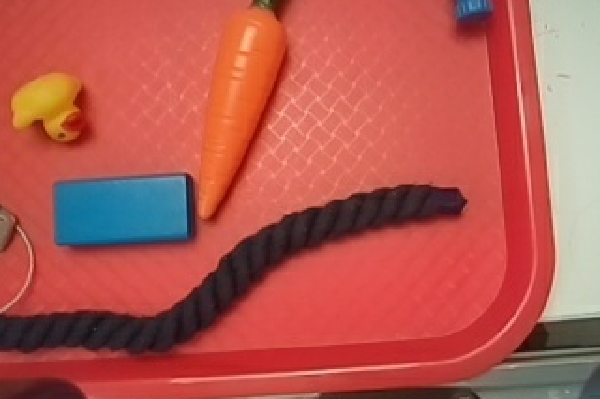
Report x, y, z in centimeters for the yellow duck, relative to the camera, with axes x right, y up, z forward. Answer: (-11.9, 3.8, 26.8)
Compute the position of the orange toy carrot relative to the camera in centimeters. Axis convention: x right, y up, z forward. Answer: (-3.4, 4.9, 27.2)
